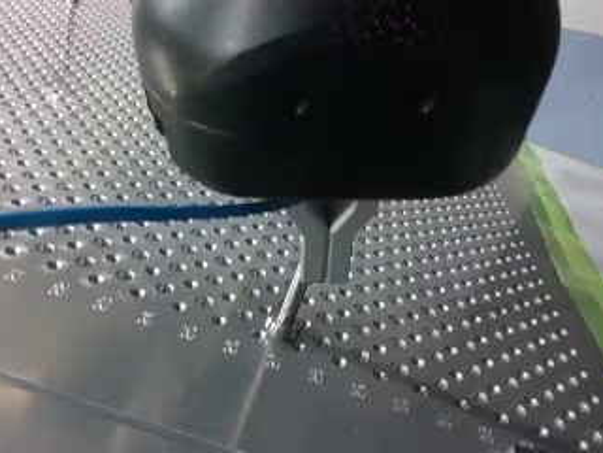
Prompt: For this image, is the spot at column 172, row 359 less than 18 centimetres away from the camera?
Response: nope

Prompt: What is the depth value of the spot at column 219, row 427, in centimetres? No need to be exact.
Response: 21 centimetres

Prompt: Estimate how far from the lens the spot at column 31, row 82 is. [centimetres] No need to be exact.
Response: 44 centimetres

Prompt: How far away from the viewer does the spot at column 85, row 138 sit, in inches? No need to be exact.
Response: 15 inches

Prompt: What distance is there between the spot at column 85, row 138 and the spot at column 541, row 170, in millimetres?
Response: 524 millimetres

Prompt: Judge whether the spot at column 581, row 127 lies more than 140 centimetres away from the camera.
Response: nope

